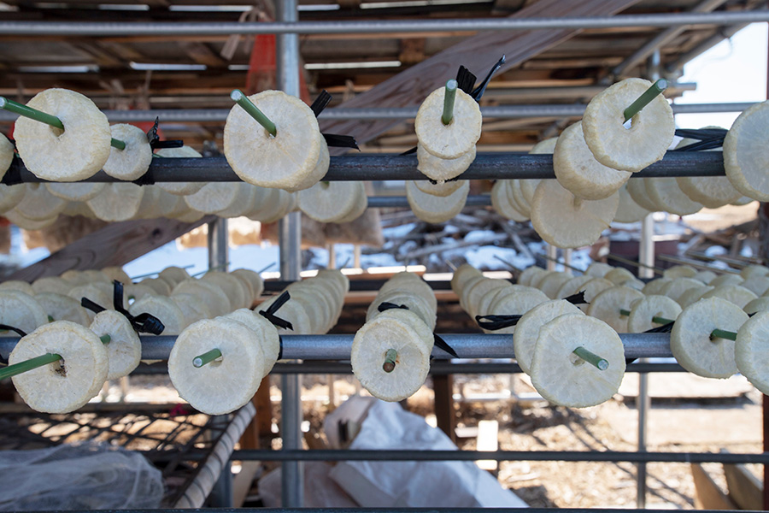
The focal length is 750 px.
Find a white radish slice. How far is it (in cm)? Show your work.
Pixel: (270, 149)
Edges: (224, 149), (318, 135)
Size in pixels = sqrt((318 - 224)^2 + (149 - 135)^2) = 95 px
True size: about 8.2 cm
Distance from the camera = focal length * true size / size in pixels = 750 * 8.2 / 95 = 64.7 cm
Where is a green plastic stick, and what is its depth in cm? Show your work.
Pixel: (254, 111)
Edges: (232, 91), (277, 133)
Size in pixels = sqrt((277 - 232)^2 + (133 - 91)^2) = 62 px
True size: about 4.9 cm
Distance from the camera = focal length * true size / size in pixels = 750 * 4.9 / 62 = 59.3 cm
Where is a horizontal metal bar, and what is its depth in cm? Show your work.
Pixel: (408, 167)
Edges: (8, 172), (721, 162)
Size in pixels = sqrt((721 - 8)^2 + (172 - 162)^2) = 713 px
True size: about 68.6 cm
Distance from the camera = focal length * true size / size in pixels = 750 * 68.6 / 713 = 72.2 cm
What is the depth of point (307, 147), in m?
0.648
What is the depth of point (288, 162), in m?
0.652
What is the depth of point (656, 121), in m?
0.631
